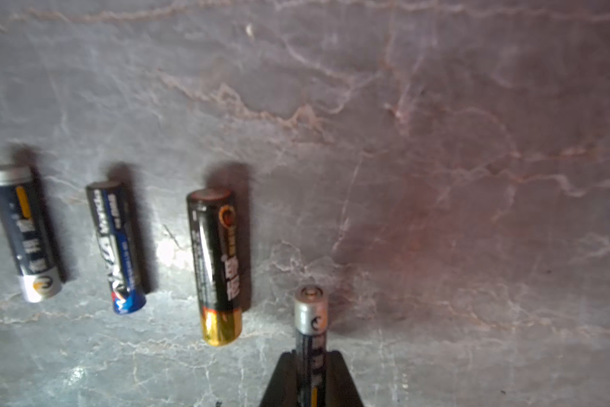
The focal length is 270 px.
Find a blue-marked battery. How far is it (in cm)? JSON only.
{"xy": [105, 193], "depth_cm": 7.9}
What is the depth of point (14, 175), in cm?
7.9
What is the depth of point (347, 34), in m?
0.07
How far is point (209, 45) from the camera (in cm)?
7.4
